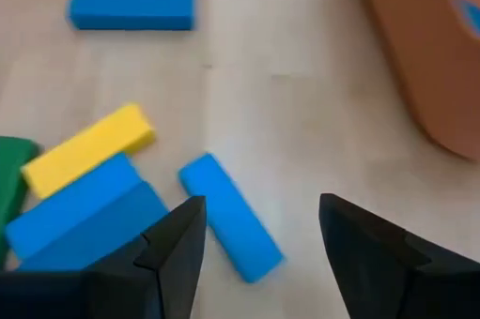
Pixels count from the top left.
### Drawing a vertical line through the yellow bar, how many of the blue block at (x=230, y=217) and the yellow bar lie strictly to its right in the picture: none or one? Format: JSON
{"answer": "one"}

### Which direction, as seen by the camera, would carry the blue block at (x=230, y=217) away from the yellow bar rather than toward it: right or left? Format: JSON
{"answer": "right"}

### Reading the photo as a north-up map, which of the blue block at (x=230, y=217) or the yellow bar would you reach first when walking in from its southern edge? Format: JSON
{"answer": "the blue block"}

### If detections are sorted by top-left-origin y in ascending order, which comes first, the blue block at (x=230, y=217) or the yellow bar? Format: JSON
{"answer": "the yellow bar"}

